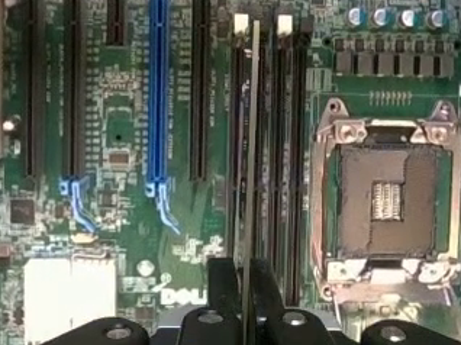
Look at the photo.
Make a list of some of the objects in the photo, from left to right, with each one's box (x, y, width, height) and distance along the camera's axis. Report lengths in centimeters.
- black memory slot: [226, 38, 22, 219], 28.3 cm
- black memory slot: [246, 25, 27, 232], 28.5 cm
- black memory slot: [265, 36, 26, 241], 28.2 cm
- black memory slot: [284, 32, 25, 274], 28.6 cm

